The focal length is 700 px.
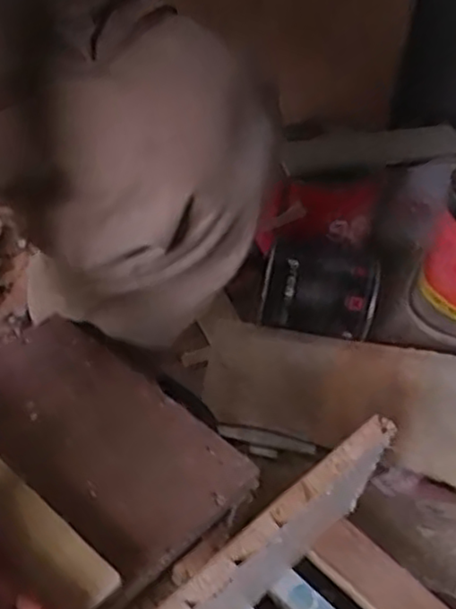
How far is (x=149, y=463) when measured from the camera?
476 millimetres

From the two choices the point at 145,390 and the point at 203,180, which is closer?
the point at 203,180

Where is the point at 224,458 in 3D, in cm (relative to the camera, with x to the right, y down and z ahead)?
(-0.3, 11.1, 48.6)

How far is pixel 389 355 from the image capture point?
2.665ft

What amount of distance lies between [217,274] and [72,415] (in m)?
0.161

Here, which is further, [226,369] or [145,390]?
[226,369]

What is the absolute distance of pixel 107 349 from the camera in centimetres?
54.5

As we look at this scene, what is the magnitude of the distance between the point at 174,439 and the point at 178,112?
0.801 ft

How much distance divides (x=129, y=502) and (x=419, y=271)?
0.585 meters

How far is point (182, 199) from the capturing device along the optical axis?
0.344 meters

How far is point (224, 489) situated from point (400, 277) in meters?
0.529

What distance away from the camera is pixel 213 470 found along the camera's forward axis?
47.7 cm

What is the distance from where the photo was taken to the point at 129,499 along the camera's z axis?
455 millimetres

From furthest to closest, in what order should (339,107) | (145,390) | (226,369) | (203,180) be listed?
(339,107), (226,369), (145,390), (203,180)

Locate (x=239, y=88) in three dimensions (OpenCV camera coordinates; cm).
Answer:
(0.5, -9.8, 34.4)

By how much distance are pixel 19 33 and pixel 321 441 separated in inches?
20.60

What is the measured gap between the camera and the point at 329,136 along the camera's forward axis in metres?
0.907

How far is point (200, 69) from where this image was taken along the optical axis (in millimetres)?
338

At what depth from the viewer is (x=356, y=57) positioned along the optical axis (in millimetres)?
882

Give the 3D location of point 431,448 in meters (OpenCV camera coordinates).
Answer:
(0.216, 0.155, 0.737)

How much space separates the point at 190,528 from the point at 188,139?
0.819ft

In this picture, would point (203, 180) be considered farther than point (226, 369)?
No

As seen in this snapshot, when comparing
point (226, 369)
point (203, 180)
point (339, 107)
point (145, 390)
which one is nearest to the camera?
point (203, 180)
